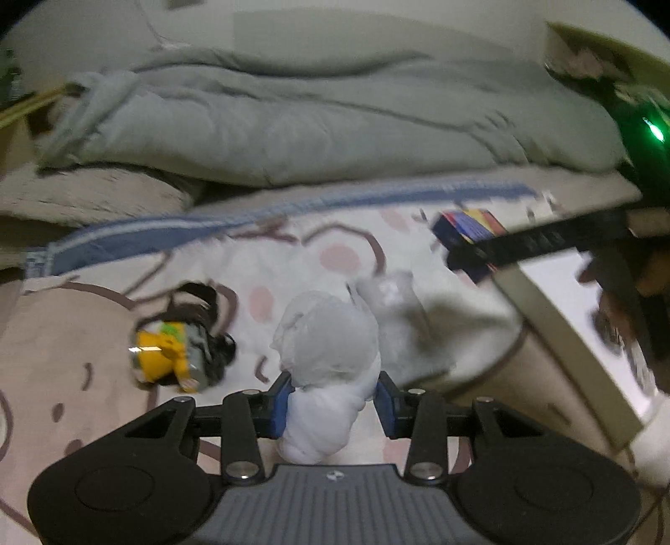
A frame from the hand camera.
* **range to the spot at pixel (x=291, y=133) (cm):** 50.5
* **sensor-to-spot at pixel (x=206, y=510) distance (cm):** 4.6
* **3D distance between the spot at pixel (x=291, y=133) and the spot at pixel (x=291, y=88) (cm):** 16.9
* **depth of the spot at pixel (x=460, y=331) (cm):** 31.3
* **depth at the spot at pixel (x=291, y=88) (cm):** 55.8
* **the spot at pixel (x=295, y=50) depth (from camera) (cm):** 75.8
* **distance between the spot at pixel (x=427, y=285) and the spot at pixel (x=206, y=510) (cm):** 34.6
